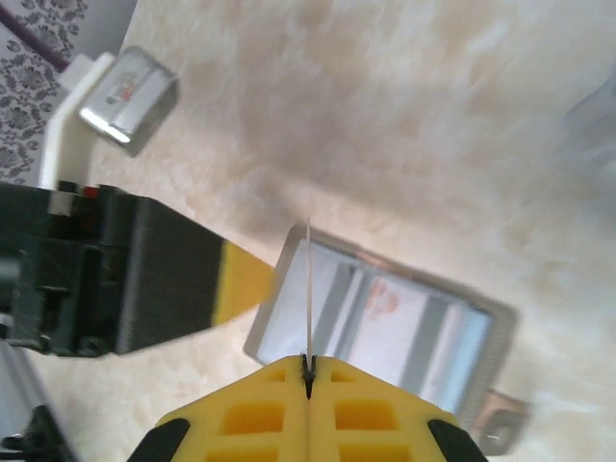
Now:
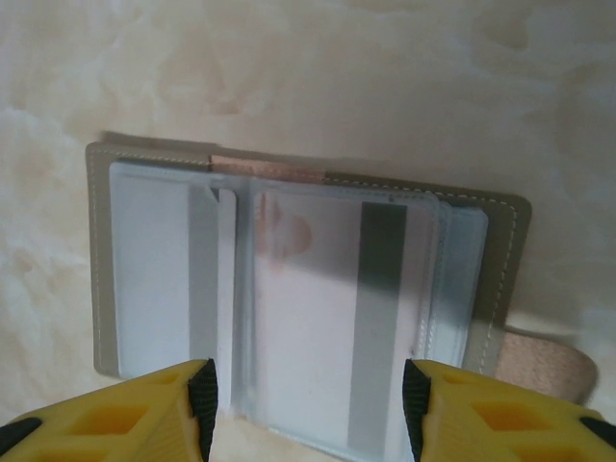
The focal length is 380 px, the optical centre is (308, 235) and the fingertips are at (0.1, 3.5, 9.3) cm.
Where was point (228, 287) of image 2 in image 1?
[341, 323]
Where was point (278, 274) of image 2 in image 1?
[372, 322]
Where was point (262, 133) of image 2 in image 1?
[387, 246]
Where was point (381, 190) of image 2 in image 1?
[440, 292]
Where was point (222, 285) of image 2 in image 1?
[339, 320]
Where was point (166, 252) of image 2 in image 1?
[314, 293]
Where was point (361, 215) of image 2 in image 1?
[426, 301]
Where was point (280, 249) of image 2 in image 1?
[378, 308]
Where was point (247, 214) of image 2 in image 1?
[367, 286]
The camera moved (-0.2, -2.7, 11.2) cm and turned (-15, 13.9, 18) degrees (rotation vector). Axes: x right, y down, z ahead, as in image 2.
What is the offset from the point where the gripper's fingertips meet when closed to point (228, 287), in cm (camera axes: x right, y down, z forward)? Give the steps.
Same point in image 1: (341, 323)
Lens distortion: small
Without the rotation = (341, 323) rotated by (15, -13.9, -18) degrees = (259, 223)
Shift in y = 223 - 287 = -64 px
Pixels from centre = 223 - 235 = -12 px
Depth = (focal length × move down - pixels from centre × move ahead) / shift = (380 × (-2.7) - (-12) × 11.2) / (-64) = (-1026 - (-134.4)) / (-64) = -891.6 / (-64) = 13.9 cm
Right of the camera = (x - centre x) × depth / focal length = (228 - 308) × 13.9 / 380 = -2.9 cm
Down from the camera = (y - centre y) × depth / focal length = (287 - 235) × 13.9 / 380 = 1.9 cm
Offset = (right, down, depth) - fingertips = (-2.9, 1.9, 13.9) - (0.1, 3.5, 9.3) = (-3.0, -1.6, 4.6) cm
Is that point where the fingertips would close? no
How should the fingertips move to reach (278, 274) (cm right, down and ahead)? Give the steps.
Same point in image 1: (372, 322)
Lens distortion: small
Without the rotation = (372, 322) rotated by (15, -13.9, -18) degrees = (287, 213)
Shift in y = 213 - 274 = -61 px
Pixels from centre = 213 - 235 = -22 px
Depth = (focal length × move down - pixels from centre × move ahead) / shift = (380 × (-2.7) - (-22) × 11.2) / (-61) = (-1026 - (-246.4)) / (-61) = -779.6 / (-61) = 12.8 cm
Right of the camera = (x - centre x) × depth / focal length = (278 - 308) × 12.8 / 380 = -1.0 cm
Down from the camera = (y - centre y) × depth / focal length = (274 - 235) × 12.8 / 380 = 1.3 cm
Offset = (right, down, depth) - fingertips = (-1.0, 1.3, 12.8) - (0.1, 3.5, 9.3) = (-1.1, -2.2, 3.5) cm
Is that point where the fingertips would close? no
